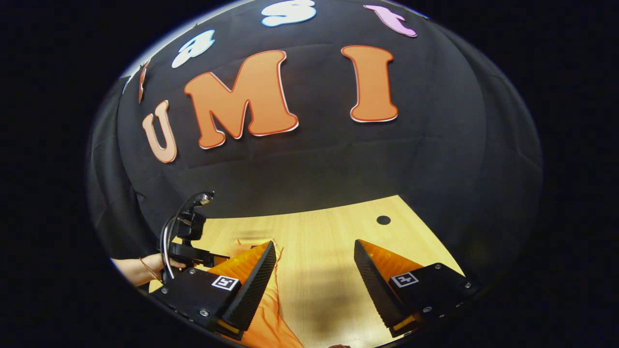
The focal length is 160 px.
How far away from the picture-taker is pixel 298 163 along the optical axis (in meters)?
0.506

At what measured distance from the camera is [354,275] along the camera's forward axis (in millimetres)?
313

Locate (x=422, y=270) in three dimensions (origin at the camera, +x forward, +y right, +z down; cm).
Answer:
(6.2, 7.3, 6.8)

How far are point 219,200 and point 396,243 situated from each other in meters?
0.714

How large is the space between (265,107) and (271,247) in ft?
1.368

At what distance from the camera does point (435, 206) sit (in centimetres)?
60.7

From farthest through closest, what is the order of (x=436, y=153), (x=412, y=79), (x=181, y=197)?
(x=181, y=197) → (x=436, y=153) → (x=412, y=79)

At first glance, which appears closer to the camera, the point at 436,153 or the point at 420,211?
the point at 436,153

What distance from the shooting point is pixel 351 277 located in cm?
30.9

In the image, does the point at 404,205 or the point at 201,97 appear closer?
the point at 201,97

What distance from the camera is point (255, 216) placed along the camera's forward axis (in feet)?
2.131

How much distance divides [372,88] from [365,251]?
462 mm

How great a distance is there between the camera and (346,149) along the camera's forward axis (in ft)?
1.563

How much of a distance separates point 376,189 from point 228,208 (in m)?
0.654

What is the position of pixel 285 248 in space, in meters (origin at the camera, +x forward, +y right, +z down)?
(0.443, -0.079, 0.253)

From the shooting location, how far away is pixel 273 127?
17.03 inches

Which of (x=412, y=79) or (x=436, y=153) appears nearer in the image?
(x=412, y=79)

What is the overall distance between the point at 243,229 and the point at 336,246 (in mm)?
380

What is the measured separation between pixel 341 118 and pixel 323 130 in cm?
6.8

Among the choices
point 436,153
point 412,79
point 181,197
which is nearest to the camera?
point 412,79

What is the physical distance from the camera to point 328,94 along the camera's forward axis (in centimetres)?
37.6

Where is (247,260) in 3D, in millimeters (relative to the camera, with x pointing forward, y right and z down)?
(102, -51, 76)

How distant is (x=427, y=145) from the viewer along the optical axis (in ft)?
1.476
